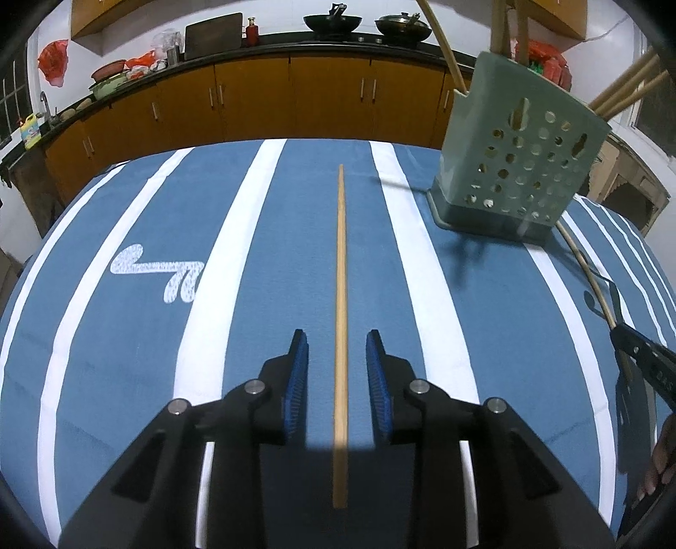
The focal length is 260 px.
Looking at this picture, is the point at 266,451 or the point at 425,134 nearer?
the point at 266,451

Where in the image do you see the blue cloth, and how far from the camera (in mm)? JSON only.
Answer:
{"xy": [127, 338], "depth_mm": 119}

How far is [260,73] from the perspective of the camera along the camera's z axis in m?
0.929

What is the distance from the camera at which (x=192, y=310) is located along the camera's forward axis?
0.137 meters

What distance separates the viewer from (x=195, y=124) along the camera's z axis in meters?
1.093

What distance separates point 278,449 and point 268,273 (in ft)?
0.338

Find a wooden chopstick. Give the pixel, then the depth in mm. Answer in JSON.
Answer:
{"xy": [340, 338], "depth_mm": 134}

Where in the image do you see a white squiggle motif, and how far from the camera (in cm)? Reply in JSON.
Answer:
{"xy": [156, 268], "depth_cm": 15.6}

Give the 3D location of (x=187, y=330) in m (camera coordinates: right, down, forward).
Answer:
(-0.086, 0.032, 0.129)

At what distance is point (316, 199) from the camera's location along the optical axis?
21.1 cm

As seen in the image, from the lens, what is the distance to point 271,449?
0.311ft

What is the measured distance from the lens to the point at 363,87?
1.020 meters

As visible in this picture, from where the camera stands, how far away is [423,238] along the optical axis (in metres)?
0.189

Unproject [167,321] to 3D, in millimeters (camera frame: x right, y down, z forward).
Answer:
(-103, 28, 131)

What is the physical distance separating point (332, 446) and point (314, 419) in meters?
0.015

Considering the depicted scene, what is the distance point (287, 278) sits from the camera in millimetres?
157

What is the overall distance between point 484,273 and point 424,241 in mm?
52

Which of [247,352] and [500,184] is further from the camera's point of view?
[500,184]

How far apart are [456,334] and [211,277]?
155 mm

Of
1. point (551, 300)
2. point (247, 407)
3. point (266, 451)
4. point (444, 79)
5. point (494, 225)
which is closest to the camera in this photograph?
point (247, 407)
